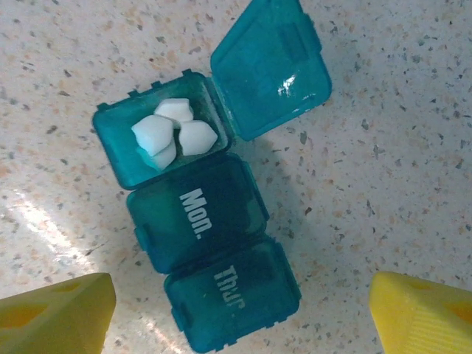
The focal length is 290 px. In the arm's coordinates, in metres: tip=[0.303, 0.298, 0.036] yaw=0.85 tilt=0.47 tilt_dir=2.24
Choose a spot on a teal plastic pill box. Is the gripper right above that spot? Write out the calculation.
Teal plastic pill box: at (207, 222)
Where the gripper would land: (241, 286)
Gap right in the picture ≈ -0.011 m
Gap up in the picture ≈ 0.021 m
Picture right, in the arm's axes = (cos(yaw), sin(yaw)) = (cos(0.85), sin(0.85)) = (0.660, 0.751)
Picture up, in the arm's axes = (-sin(yaw), cos(yaw)) = (-0.751, 0.660)
Move = gap right × picture right + gap up × picture up = -0.011 × (0.660, 0.751) + 0.021 × (-0.751, 0.660) = (-0.023, 0.006) m
New position = tip + move = (0.303, 0.298) + (-0.023, 0.006) = (0.280, 0.304) m
Distance to move = √((-0.023)² + 0.006²) = 0.024 m
Lined up (within 0.02 m)? 0.024 ≥ 0.02, so no
